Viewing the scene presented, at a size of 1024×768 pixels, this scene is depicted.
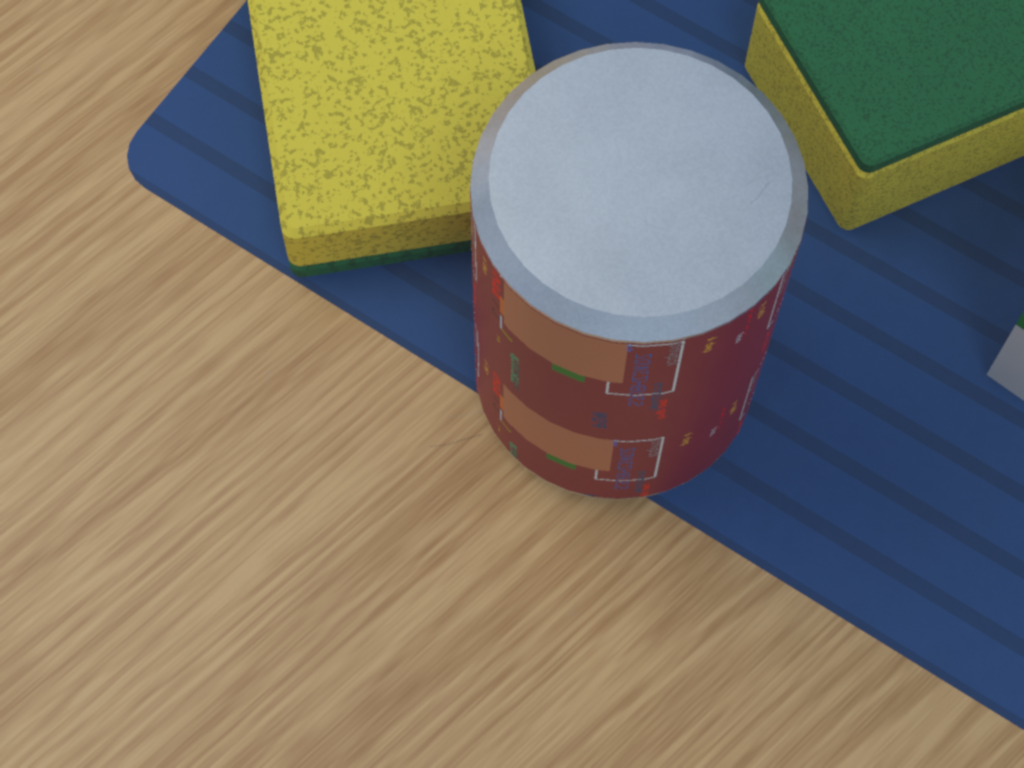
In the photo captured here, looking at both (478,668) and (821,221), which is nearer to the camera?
(478,668)

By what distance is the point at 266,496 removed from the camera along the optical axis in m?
0.522

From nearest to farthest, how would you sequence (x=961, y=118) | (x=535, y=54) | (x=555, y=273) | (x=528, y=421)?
(x=555, y=273) → (x=528, y=421) → (x=961, y=118) → (x=535, y=54)

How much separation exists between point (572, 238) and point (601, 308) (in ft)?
0.057

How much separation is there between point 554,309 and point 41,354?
176 mm

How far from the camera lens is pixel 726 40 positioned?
575mm

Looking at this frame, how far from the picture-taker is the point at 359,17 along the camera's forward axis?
1.794 ft

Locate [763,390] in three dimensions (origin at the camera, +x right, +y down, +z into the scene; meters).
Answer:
(0.067, 0.002, 0.534)

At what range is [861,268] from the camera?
0.548 meters

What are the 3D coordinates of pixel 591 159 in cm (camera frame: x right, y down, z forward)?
(1.7, -4.9, 43.5)

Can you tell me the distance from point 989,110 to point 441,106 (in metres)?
0.144

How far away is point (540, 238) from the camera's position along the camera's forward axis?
428mm

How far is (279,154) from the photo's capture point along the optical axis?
1.740 ft

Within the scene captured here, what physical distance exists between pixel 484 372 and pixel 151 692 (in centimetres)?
11.6

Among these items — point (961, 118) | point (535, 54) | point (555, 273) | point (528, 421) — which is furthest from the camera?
point (535, 54)

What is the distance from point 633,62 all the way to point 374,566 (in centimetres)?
15.1

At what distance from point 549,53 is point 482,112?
0.048 metres

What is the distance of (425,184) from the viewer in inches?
20.75

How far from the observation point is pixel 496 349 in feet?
1.543

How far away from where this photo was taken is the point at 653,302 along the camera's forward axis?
0.422 metres

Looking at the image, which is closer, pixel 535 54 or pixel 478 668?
pixel 478 668

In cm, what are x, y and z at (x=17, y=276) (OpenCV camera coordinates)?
(-13.5, -2.9, 54.6)

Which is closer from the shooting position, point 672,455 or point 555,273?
point 555,273
